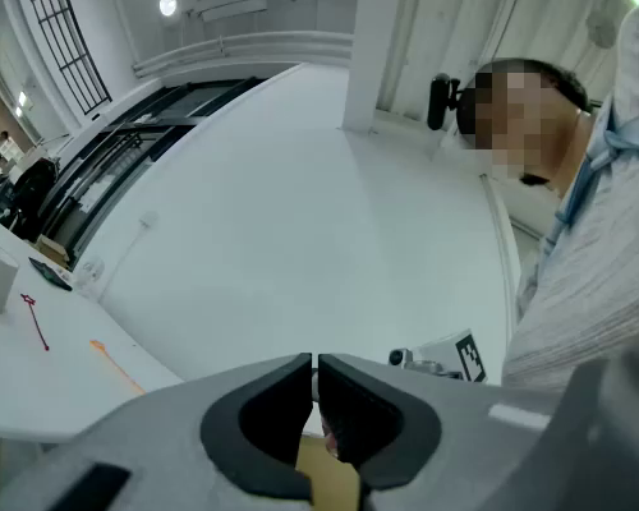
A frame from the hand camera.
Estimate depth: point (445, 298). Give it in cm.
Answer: ~76.8 cm.
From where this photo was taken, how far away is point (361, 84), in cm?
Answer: ~98.5 cm.
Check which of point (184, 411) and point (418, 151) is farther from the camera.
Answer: Point (418, 151).
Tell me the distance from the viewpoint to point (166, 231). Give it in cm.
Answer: ~82.1 cm.
